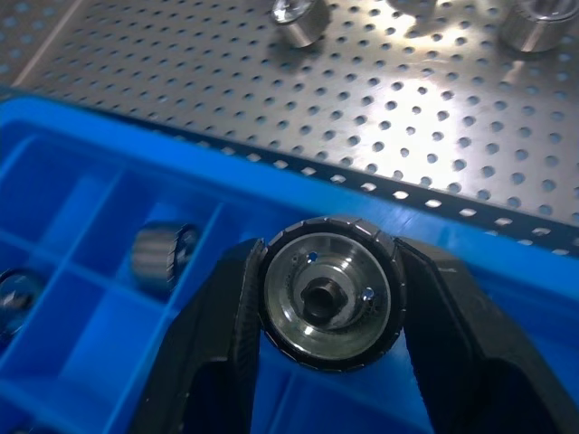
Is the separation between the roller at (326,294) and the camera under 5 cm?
No.

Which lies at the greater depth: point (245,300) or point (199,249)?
Point (199,249) is the farther one.

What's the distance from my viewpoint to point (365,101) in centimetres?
23.4 cm from the camera.

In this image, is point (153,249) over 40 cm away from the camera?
No.

